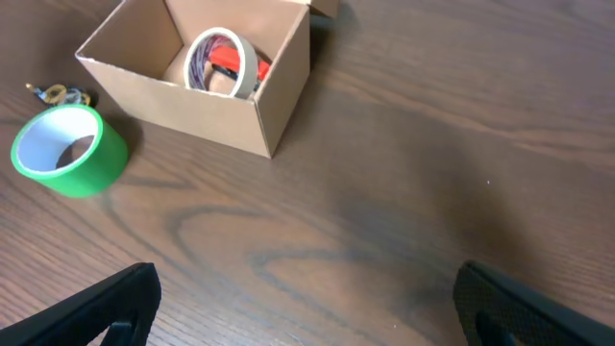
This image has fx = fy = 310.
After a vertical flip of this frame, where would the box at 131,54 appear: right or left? left
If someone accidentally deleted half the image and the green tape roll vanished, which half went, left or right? left
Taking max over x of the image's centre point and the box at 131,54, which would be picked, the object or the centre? the centre
